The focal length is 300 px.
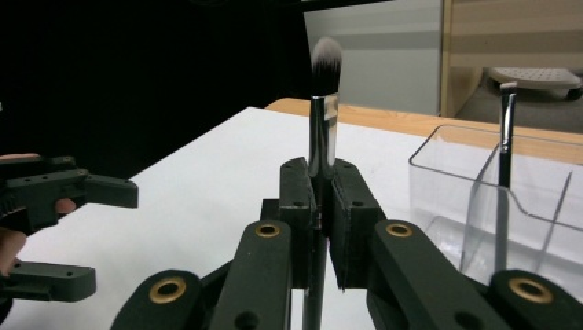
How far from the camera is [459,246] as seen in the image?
0.220 meters

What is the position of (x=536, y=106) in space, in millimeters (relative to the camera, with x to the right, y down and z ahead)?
(1197, -282, 1442)

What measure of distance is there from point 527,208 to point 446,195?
0.233 ft

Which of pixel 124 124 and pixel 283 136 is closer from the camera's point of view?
pixel 283 136

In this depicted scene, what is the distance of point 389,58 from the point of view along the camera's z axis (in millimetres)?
1444

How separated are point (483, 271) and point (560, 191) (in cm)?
7.4

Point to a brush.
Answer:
(323, 109)

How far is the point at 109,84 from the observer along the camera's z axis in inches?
42.68

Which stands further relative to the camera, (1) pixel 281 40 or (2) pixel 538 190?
(1) pixel 281 40

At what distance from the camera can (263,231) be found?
72 mm

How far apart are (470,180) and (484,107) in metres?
1.682

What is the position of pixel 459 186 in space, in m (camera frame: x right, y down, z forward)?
(0.108, 0.014, 0.191)

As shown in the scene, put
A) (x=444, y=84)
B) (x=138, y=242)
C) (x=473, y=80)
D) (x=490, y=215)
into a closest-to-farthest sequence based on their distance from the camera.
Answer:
(x=490, y=215)
(x=138, y=242)
(x=444, y=84)
(x=473, y=80)

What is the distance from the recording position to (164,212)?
40.6 centimetres

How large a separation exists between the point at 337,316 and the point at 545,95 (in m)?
1.844

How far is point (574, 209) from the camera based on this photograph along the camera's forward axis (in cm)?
19.9

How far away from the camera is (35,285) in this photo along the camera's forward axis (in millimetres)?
176

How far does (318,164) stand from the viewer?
9.2cm
